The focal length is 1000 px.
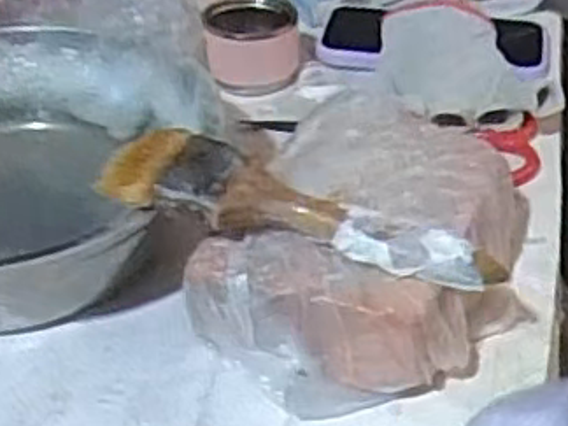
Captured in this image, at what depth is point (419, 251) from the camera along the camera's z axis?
0.42 meters

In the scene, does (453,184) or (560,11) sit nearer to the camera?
(453,184)

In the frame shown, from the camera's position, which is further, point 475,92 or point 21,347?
point 475,92

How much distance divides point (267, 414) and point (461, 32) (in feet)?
1.07

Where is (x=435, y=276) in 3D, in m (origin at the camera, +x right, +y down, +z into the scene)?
(0.063, 0.026, 0.421)

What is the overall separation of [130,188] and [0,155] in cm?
17.0

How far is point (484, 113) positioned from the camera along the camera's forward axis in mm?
603

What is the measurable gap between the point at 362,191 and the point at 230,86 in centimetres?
21.2

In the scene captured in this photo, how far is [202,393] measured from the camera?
450 mm

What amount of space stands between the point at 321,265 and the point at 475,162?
0.347 feet

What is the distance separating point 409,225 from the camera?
440mm

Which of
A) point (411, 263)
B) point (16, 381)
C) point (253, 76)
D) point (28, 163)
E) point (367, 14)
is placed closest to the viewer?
point (411, 263)

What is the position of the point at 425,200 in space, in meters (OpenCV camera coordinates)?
(0.066, -0.006, 0.472)

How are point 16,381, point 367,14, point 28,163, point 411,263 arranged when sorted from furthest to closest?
point 367,14 > point 28,163 > point 16,381 > point 411,263

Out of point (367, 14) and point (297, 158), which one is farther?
point (367, 14)

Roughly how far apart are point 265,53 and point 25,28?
0.502 feet

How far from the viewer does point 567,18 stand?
0.75 metres

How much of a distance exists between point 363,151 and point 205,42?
0.19m

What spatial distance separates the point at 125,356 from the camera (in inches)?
18.76

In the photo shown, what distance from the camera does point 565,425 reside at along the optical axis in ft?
1.01

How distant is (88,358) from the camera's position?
47.6 cm

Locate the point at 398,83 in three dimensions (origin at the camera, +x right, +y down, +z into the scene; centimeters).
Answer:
(6.9, -7.8, 60.7)

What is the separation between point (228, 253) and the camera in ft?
1.48
